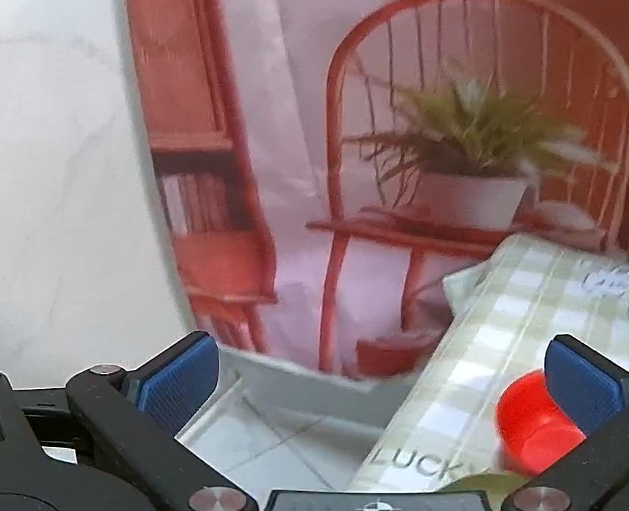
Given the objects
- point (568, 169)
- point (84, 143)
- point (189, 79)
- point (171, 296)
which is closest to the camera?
point (568, 169)

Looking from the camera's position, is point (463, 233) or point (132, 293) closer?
point (463, 233)

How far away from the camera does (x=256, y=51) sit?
0.659 m

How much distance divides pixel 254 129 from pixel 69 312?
564 mm

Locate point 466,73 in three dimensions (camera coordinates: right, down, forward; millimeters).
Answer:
(167, -201, 566)

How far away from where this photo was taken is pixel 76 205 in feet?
3.068

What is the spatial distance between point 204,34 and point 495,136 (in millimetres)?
399

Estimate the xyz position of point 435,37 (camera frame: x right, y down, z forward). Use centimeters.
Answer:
(13.1, -23.9, 55.6)

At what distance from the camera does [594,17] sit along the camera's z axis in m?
0.463

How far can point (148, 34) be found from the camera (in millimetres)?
721

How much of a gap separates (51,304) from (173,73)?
1.722 ft

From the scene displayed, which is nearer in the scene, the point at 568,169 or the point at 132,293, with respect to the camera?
the point at 568,169

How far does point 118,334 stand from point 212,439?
289mm

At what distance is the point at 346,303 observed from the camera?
0.815m

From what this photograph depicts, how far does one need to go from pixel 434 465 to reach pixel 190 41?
0.603 metres

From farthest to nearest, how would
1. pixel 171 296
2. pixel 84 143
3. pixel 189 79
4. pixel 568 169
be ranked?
pixel 171 296
pixel 84 143
pixel 189 79
pixel 568 169

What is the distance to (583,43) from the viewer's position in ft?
1.592

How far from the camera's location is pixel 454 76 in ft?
1.887

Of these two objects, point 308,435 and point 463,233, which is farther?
point 308,435

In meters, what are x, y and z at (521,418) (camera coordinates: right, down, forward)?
(0.153, 0.126, 0.379)

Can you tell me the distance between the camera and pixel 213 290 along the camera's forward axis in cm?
94.7

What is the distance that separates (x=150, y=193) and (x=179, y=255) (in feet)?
0.536

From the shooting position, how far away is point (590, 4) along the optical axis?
0.457m
